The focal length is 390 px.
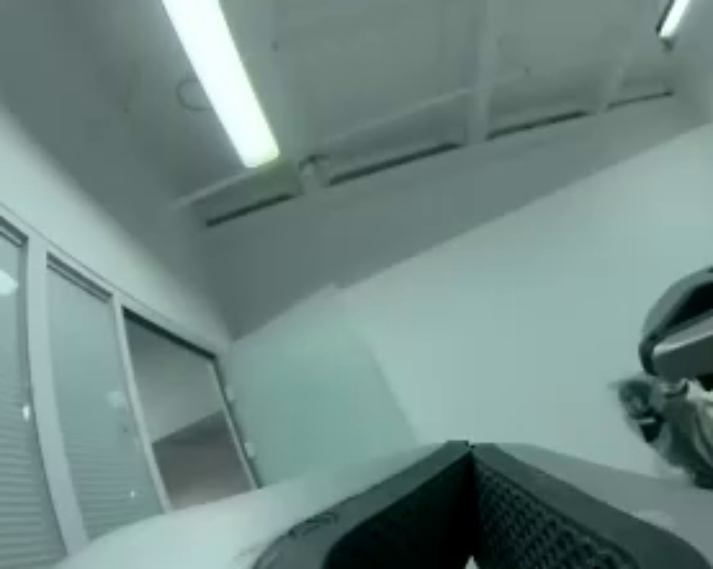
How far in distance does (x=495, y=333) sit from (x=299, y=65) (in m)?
2.538

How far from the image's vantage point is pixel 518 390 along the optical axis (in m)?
2.765

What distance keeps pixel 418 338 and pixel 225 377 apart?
1.448 m

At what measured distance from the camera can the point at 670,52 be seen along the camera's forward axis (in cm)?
317.5

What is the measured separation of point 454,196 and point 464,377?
5.507 ft

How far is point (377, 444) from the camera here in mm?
2350

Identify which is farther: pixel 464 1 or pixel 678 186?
pixel 678 186

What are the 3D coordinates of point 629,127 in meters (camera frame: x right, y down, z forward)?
(3.027, -1.799, 3.465)

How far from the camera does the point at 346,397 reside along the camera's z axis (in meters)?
2.486

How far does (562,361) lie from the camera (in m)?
2.759

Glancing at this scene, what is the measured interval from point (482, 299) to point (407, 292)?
0.625 metres

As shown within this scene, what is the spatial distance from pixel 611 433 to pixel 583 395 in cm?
38.6

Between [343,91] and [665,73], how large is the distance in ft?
13.513

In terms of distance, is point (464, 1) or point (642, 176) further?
point (642, 176)

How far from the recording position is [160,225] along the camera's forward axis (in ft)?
9.039

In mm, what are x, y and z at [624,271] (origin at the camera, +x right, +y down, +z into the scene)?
(2347, -85, 2903)

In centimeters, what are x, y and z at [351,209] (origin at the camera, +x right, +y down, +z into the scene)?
(-6.0, -69.8, 364.6)

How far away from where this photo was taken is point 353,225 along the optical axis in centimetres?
358.1

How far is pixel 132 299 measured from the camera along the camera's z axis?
195.9 cm

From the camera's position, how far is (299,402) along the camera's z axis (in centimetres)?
254.0

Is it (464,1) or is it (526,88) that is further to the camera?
(526,88)
